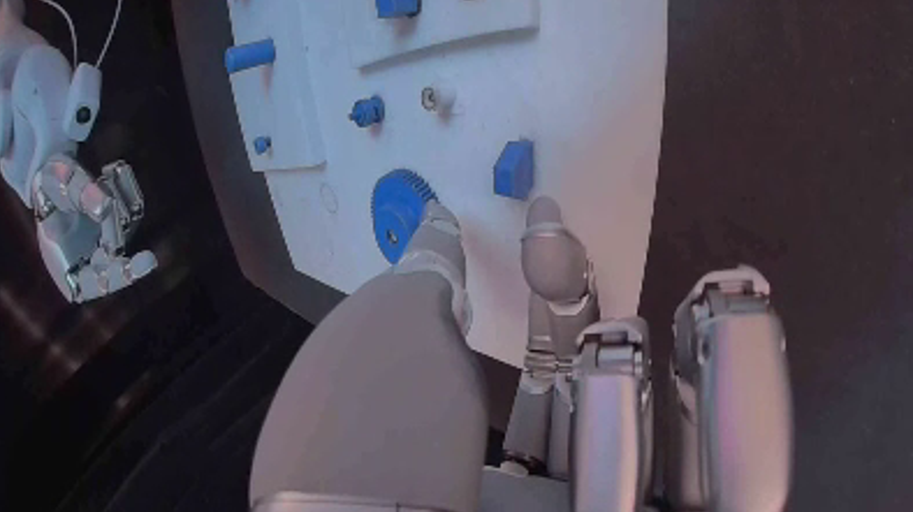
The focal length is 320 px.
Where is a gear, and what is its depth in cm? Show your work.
Position in the image: (406, 214)
Opposite edges: (376, 240), (416, 175)
Apparent span = sqrt((416 - 376)^2 + (240 - 175)^2) = 76 px
Physical span ≈ 4.7 cm
Distance = focal length * physical span / apparent span = 320 * 4.7 / 76 = 19.8 cm
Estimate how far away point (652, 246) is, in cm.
13.6
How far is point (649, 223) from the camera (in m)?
0.13
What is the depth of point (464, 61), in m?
0.14
